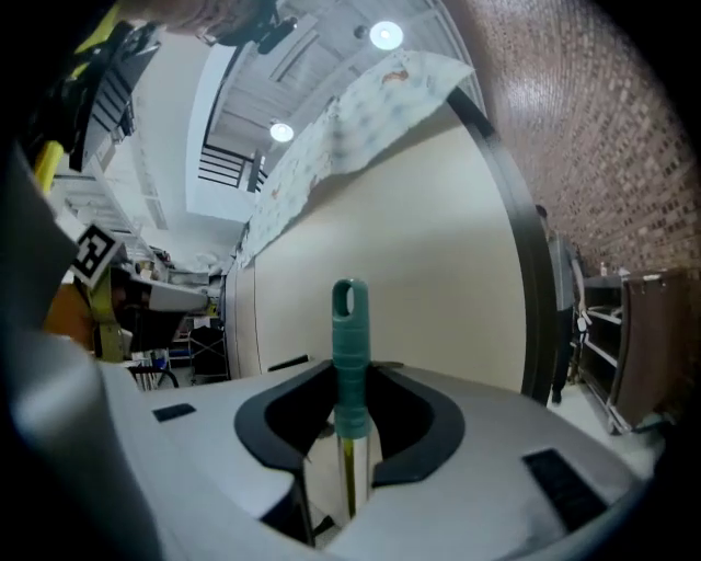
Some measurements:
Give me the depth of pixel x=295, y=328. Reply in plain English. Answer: I'd say 41.9 cm.
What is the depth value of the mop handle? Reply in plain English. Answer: It's 9.6 cm away.
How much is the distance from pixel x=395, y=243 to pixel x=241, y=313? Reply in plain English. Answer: Close to 118.2 cm.
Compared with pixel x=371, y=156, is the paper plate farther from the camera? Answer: I don't see the paper plate anywhere in the frame.
